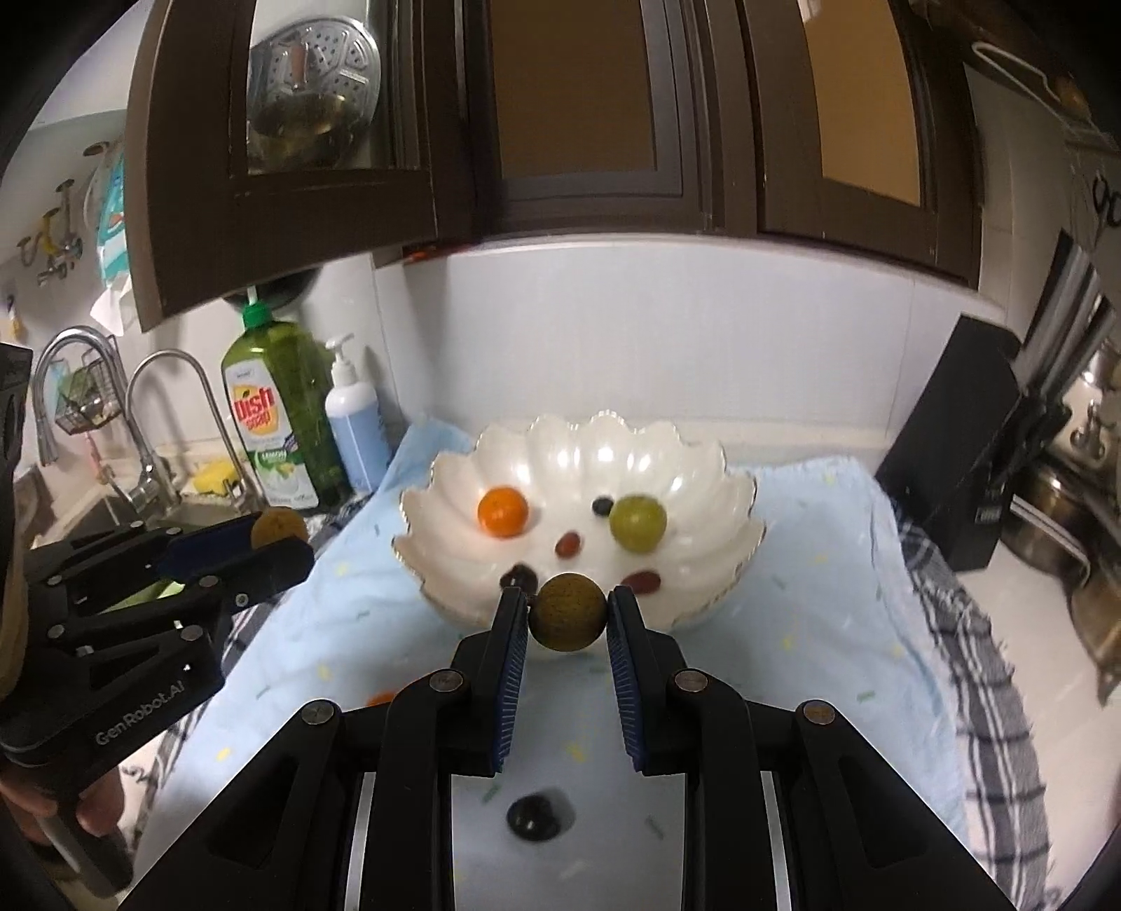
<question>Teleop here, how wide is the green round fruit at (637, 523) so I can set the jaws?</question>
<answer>5 cm</answer>
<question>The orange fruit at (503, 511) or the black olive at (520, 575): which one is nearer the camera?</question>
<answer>The black olive</answer>
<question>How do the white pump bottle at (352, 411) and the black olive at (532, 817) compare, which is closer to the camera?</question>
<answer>The black olive</answer>
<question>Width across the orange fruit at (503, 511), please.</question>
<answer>5 cm</answer>
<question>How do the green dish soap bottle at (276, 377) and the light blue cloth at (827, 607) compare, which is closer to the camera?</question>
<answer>The light blue cloth</answer>
